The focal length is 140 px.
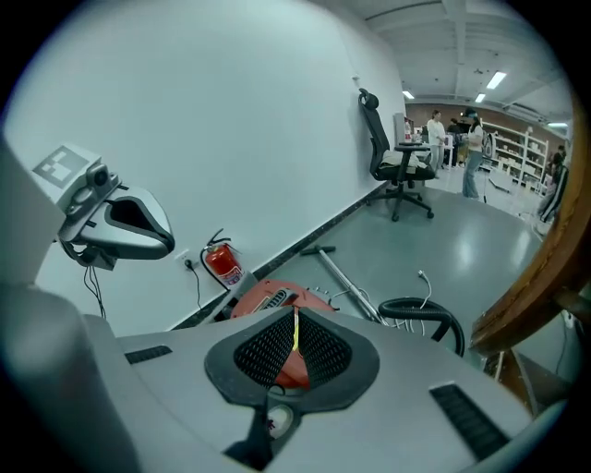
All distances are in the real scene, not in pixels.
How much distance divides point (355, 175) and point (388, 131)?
3.514 ft

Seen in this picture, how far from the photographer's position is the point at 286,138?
0.71 m

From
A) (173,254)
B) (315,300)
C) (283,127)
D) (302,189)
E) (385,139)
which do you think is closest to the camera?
(315,300)

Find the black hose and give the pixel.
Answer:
[416,312]

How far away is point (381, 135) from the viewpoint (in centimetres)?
103.1

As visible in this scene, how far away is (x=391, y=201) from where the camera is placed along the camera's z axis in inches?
55.72

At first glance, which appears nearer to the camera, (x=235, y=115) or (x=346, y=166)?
(x=235, y=115)

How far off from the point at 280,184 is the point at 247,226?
1.036ft

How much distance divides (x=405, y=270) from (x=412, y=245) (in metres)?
0.27

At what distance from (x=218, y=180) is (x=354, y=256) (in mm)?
939

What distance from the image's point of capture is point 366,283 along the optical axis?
2.454 feet

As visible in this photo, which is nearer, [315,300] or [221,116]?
[315,300]

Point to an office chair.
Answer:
[402,152]

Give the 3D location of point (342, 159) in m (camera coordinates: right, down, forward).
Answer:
(0.377, -0.657, 1.042)

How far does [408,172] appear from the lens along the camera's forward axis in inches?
34.21

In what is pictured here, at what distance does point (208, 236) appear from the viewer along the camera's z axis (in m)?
0.65

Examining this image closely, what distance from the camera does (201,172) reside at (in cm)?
53.0

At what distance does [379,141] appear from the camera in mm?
945

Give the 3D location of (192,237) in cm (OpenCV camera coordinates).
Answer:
(-51.6, -0.2, 59.8)
